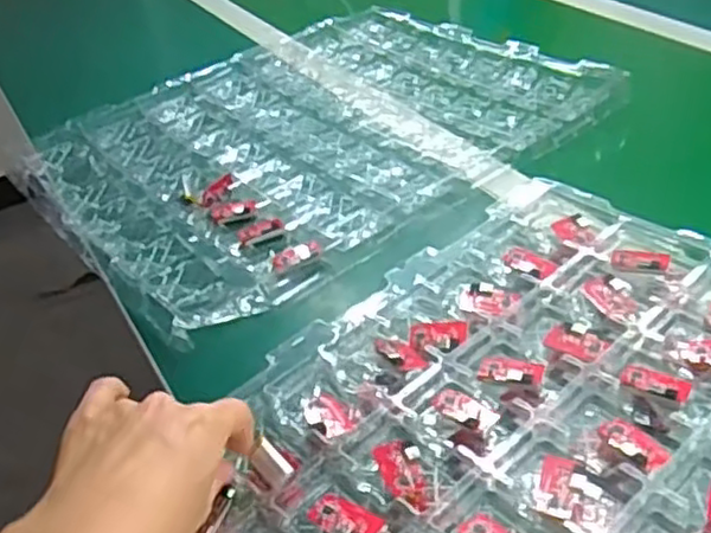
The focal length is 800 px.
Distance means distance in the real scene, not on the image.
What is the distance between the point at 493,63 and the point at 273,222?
1.077 ft

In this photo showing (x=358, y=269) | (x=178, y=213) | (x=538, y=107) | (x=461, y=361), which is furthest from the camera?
(x=538, y=107)

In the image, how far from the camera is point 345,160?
0.72 metres

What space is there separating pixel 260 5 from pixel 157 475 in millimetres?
1346

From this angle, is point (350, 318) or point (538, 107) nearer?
point (350, 318)

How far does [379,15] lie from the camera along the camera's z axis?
0.95 meters

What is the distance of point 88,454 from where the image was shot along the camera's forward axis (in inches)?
13.05

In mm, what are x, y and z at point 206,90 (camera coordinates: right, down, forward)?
(-157, -186, 846)

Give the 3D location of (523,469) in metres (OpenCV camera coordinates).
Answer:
(0.088, 0.106, 0.419)

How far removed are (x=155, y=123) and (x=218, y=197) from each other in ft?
0.54

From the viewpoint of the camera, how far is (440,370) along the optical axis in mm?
466

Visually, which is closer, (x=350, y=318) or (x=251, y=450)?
(x=251, y=450)

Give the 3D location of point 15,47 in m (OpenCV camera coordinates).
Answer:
(-0.524, -0.338, 1.234)

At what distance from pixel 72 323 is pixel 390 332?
1581mm

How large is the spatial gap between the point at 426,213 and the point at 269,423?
241mm

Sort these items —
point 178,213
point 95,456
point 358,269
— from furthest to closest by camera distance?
point 178,213 > point 358,269 > point 95,456

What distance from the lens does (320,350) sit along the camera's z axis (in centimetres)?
49.1

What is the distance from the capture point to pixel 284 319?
0.56m

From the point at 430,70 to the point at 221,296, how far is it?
399 mm

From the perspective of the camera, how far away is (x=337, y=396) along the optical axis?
1.558 feet

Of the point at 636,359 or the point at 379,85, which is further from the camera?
the point at 379,85

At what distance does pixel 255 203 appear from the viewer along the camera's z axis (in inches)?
26.45

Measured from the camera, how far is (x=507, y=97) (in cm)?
77.7
